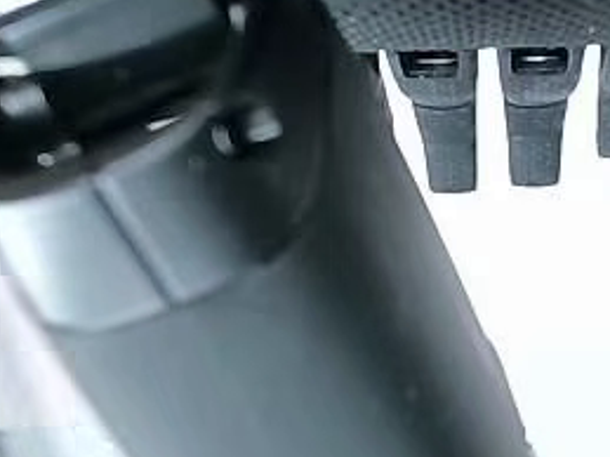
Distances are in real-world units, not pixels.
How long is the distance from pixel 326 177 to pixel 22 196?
2.1cm

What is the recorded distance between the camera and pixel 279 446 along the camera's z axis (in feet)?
0.20

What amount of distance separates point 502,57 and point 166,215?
89mm

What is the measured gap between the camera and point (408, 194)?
0.07 meters

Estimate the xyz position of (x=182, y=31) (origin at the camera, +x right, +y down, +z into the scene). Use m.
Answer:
(-0.009, -0.014, 0.055)

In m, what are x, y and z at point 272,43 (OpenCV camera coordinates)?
(-0.002, -0.014, 0.056)

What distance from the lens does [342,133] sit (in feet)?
0.19

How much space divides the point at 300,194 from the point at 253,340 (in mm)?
12

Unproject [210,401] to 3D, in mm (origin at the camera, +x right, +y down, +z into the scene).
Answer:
(-7, 14, 58)

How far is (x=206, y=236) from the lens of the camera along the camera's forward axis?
0.175 ft

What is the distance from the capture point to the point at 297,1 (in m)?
0.06

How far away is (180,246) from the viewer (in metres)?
0.05

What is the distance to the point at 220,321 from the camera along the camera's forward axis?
5.5 centimetres

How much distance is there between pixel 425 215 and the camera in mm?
68

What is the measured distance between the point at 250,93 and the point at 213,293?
0.01m

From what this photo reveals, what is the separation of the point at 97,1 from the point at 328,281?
26 millimetres

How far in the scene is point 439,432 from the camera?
66 mm
